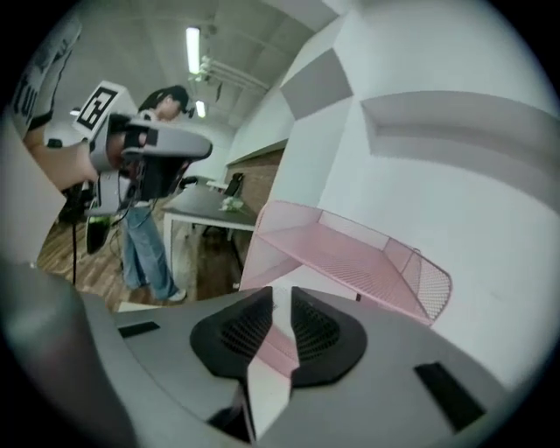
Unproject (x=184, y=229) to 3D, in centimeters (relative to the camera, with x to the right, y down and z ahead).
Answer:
(-169.6, 12.5, 201.3)

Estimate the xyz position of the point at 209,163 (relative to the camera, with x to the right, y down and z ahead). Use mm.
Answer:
(-2829, -2357, 4608)

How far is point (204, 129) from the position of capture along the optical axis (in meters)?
3.97

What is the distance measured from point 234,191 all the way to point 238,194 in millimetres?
129

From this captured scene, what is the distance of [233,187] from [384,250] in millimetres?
2392

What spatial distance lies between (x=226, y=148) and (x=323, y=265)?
19.280ft

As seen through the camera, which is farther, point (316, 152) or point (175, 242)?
point (175, 242)

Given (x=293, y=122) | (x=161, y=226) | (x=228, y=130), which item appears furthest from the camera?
(x=228, y=130)

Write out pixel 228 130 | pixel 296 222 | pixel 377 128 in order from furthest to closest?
pixel 228 130 > pixel 377 128 > pixel 296 222

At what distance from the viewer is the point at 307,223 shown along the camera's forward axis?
13.22 inches

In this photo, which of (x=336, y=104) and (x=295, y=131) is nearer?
(x=336, y=104)

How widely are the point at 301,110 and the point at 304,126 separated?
111 mm

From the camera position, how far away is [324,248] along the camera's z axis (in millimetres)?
192

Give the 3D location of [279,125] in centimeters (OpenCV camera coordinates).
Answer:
(-1.2, -85.2, 100.6)

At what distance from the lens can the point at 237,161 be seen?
284.7 centimetres

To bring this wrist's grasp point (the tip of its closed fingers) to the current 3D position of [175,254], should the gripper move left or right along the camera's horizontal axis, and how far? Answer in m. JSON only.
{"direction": "left", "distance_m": 1.333}

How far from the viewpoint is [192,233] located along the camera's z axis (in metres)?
2.02

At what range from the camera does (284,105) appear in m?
1.02

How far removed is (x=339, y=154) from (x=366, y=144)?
17.2 cm

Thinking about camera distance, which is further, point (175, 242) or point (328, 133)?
point (175, 242)

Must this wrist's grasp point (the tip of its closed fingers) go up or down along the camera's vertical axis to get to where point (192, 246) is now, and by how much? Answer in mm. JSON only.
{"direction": "down", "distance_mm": 294}

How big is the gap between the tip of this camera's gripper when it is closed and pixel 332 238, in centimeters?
20.9

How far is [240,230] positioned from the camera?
2.00 m

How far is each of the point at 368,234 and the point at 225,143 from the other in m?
5.84

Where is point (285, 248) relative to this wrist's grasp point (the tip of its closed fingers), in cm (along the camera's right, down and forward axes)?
(1.2, -2.4, 4.2)

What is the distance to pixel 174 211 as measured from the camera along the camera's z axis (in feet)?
2.52

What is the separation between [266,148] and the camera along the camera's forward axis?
1.24 metres
